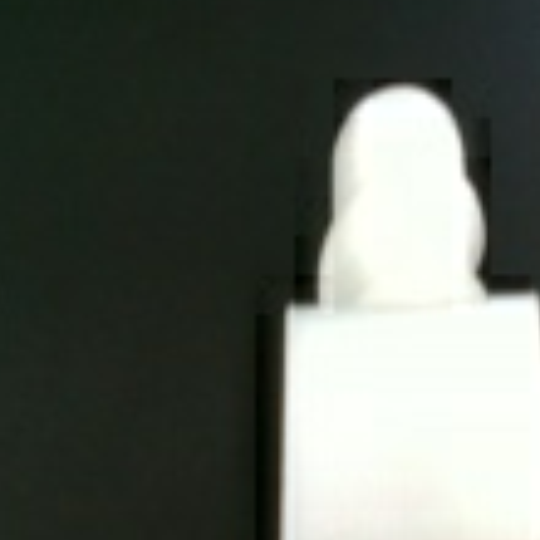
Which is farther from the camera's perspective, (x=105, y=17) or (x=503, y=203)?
(x=105, y=17)

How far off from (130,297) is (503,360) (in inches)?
2.74

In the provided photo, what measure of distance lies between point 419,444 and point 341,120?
64mm

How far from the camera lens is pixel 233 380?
0.126 metres

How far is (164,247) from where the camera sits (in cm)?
13.7

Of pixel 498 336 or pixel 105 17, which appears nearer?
pixel 498 336

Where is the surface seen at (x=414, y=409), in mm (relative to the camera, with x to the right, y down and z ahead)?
(16, 9, 85)

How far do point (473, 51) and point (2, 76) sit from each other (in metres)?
0.089

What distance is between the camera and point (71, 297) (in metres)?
0.136

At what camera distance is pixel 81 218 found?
0.142 meters

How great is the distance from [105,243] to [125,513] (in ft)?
0.100

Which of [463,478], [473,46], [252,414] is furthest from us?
[473,46]

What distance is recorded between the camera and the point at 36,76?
15.5cm

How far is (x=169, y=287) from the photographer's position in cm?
13.4

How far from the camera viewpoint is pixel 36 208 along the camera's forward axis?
14.4 centimetres

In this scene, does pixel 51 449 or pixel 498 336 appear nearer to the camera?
pixel 498 336

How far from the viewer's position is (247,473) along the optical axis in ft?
0.391

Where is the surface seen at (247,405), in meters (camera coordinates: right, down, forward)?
(-0.003, 0.012, 0.124)

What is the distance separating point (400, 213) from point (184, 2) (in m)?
0.072

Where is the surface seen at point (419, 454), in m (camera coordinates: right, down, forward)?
(0.016, 0.011, 0.083)

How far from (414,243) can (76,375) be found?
2.35 inches

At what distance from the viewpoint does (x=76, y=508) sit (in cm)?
12.1

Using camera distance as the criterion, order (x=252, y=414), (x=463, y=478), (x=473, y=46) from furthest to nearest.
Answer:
(x=473, y=46) → (x=252, y=414) → (x=463, y=478)
